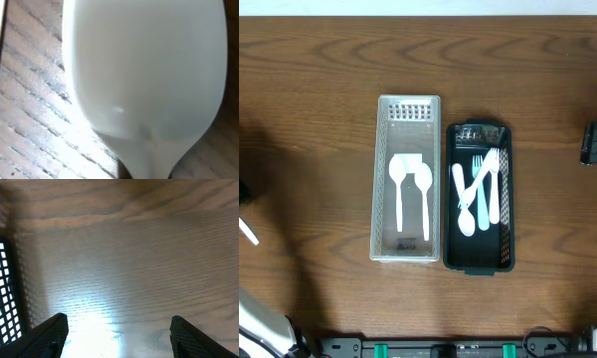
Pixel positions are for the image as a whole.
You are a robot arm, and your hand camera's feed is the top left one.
Under 4 cm from the camera, the spoon at (146, 45)? Return JSON.
=> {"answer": false}
Depth reading at the spot at (45, 159)? Use cm. Return JSON.
=> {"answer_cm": 10}
I'd like to know the distance between the spoon at (146, 45) and the spot at (45, 159). Use cm. Return JSON.
=> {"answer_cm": 5}
Checking: how far is the spot at (21, 15) from the spot at (30, 95)? Use cm. Return JSON.
=> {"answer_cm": 2}
distance camera the spot at (164, 65)
Use cm. Return JSON.
=> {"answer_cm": 7}
How far back from the lens is the spot at (227, 174)? Use cm. Return JSON.
=> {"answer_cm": 9}
